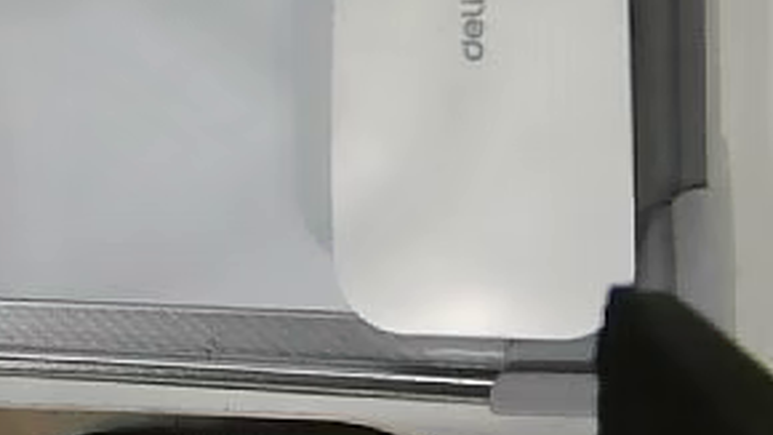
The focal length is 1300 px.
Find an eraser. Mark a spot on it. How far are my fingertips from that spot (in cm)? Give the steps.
Where the fingertips would meet: at (260, 380), depth ≈ 12.1 cm
Eraser: at (481, 30), depth ≈ 27.0 cm
Forward = object depth − fingertip depth = 27.0 − 12.1 = 14.9 cm
Right of the fingertips ≈ 4.4 cm
Down from the fingertips ≈ -4.1 cm
Straight-line distance = √(forward² + right² + down²) = √(14.9² + 4.4² + (-4.1)²) = 16.1 cm
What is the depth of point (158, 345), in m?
0.308
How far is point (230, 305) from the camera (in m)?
0.307
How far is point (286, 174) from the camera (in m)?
0.308
